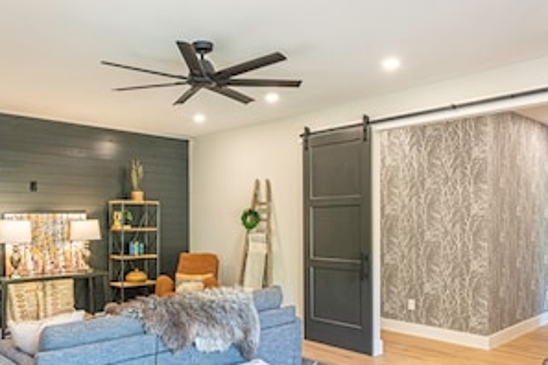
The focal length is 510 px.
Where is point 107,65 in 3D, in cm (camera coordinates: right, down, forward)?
(-134, -92, 396)

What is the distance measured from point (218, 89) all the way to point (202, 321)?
5.43 feet

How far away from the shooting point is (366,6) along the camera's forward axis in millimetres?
3183

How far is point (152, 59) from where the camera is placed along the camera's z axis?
392 centimetres

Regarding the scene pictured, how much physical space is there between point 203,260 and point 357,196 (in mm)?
2412

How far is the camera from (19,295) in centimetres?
537

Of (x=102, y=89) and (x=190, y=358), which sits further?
(x=102, y=89)

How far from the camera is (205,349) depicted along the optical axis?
3157mm

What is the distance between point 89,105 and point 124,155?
1.48 metres

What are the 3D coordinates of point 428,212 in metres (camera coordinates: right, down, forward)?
(1.82, 0.39, 6.33)

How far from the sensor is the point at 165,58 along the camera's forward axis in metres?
3.89

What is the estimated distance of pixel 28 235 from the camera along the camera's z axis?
530 centimetres

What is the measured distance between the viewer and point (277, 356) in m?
3.82

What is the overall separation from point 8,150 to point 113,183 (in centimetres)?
144

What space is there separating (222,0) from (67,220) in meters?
4.11

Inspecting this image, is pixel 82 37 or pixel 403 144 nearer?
pixel 82 37

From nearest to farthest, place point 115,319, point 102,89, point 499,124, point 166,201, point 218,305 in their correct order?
point 115,319, point 218,305, point 102,89, point 499,124, point 166,201

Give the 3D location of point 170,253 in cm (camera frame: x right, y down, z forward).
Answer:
(-156, 107, 731)

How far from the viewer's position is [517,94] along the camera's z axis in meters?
4.41

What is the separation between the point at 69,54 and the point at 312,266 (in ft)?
11.1

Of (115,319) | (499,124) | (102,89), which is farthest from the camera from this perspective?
(499,124)

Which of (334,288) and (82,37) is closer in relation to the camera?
(82,37)

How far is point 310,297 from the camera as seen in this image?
18.8ft
